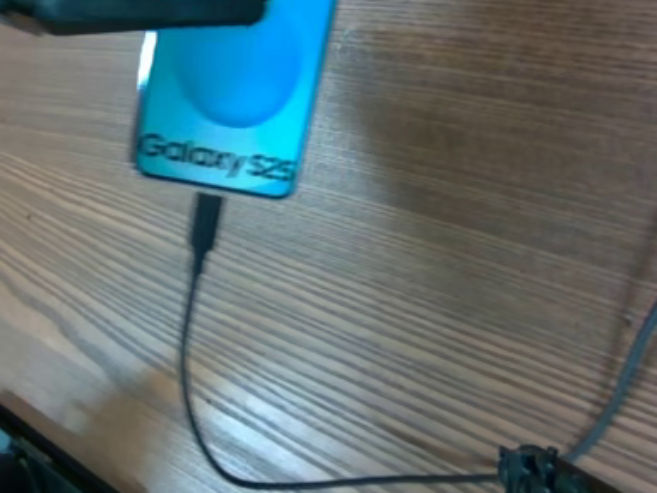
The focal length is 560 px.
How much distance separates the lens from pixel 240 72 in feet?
0.722

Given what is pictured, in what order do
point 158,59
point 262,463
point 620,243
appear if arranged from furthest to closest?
point 262,463
point 620,243
point 158,59

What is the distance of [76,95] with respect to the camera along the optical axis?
16.62 inches

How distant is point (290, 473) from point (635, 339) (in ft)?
0.673

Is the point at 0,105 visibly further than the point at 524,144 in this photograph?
Yes

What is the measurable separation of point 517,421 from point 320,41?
0.206m

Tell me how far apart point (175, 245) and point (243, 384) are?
0.108 m

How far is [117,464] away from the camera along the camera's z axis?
16.33 inches

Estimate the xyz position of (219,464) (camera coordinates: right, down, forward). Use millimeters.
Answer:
(-75, 151, 371)

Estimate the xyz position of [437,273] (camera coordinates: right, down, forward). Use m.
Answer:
(0.056, 0.014, 0.307)

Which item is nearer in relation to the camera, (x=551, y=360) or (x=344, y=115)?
(x=551, y=360)

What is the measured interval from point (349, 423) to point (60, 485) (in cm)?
24.7

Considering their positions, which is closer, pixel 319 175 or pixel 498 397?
pixel 498 397

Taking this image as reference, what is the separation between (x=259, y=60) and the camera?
220 mm

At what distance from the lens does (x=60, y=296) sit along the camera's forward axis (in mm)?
437

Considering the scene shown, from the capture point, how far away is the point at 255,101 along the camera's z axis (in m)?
0.220

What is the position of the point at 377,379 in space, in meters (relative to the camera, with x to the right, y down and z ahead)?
(0.027, 0.076, 0.322)

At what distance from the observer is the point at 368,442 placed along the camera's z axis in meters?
0.325

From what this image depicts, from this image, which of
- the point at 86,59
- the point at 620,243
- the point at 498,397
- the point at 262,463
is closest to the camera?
the point at 620,243

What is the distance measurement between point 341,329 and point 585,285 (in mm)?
127

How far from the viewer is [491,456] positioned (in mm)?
297

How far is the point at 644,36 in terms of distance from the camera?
267mm

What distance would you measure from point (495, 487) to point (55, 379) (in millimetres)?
351
